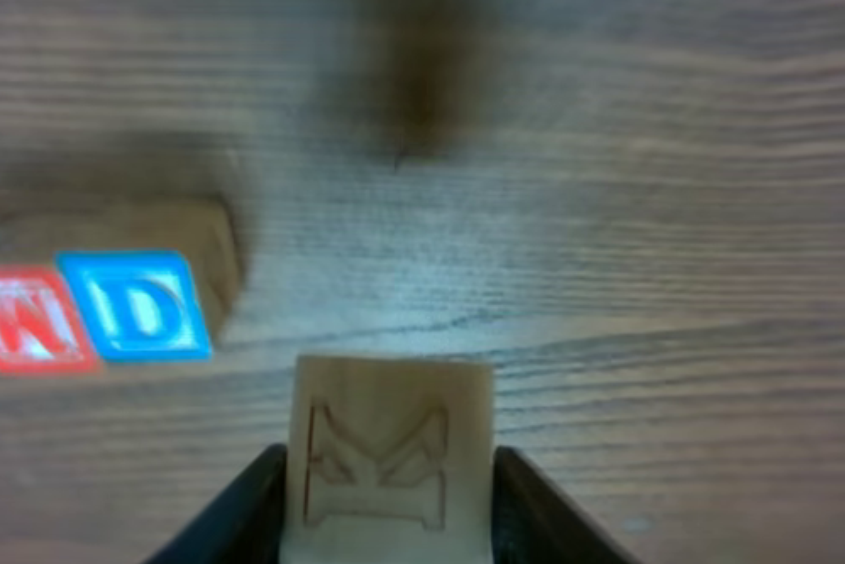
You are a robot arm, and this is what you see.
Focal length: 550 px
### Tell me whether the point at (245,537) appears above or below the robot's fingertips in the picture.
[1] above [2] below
[2]

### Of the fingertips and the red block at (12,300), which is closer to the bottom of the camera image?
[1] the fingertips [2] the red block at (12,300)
[1]

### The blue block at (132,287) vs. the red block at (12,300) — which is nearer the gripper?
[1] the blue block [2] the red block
[1]

